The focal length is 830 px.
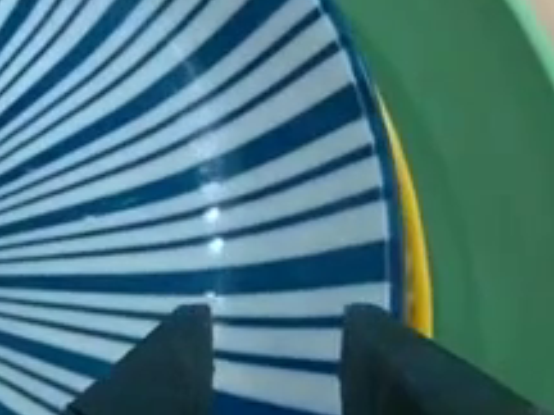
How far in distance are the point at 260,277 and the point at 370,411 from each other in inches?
1.93

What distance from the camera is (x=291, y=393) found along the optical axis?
12.8cm

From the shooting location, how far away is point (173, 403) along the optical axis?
0.245ft

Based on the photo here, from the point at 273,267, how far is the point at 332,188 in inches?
0.63

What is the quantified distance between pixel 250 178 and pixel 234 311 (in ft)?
0.075

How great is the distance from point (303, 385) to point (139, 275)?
0.035 m

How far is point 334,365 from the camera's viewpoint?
12.8 centimetres

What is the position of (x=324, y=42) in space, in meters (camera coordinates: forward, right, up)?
(0.142, 0.008, 0.028)

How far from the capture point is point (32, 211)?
0.488 feet

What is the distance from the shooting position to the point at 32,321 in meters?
0.142

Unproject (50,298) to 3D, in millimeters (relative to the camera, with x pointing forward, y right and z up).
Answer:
(143, -40, -16)

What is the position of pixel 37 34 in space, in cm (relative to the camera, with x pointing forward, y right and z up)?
(16.2, -4.8, 3.5)

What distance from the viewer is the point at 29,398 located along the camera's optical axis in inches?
5.47

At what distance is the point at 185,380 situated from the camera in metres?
0.081

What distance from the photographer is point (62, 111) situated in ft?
0.514

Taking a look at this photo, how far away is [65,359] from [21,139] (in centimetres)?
4.4

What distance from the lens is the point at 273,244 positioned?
13.8 cm
